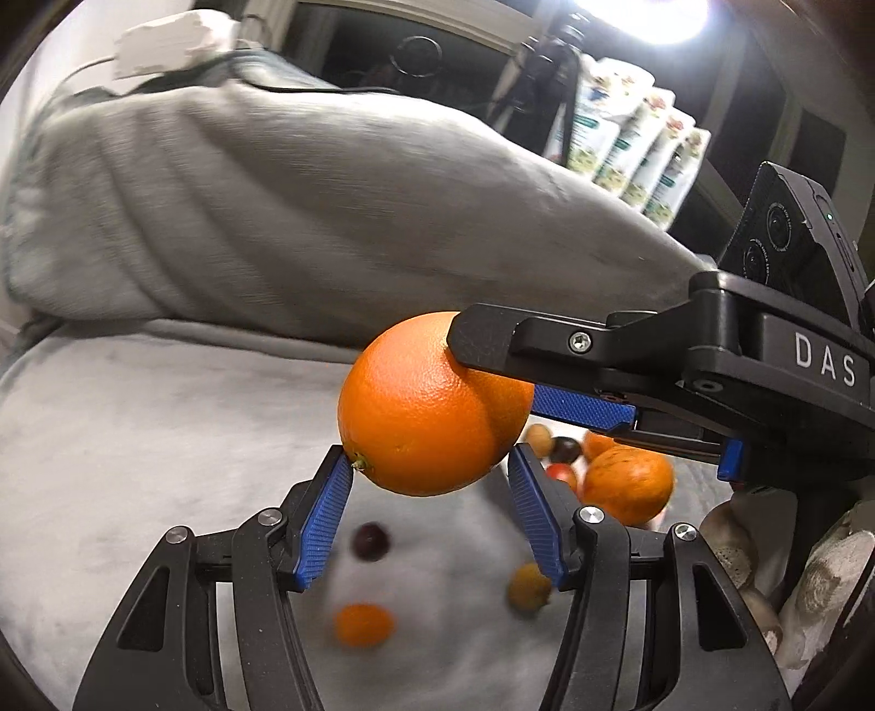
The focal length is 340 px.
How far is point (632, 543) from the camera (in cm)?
6.1
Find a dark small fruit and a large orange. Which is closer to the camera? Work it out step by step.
Dark small fruit: at (372, 539), depth ≈ 16.6 cm
Large orange: at (424, 423), depth ≈ 9.4 cm
Comparison: 9.4 < 16.6
Answer: large orange
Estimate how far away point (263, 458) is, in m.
0.18
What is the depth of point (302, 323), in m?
0.25
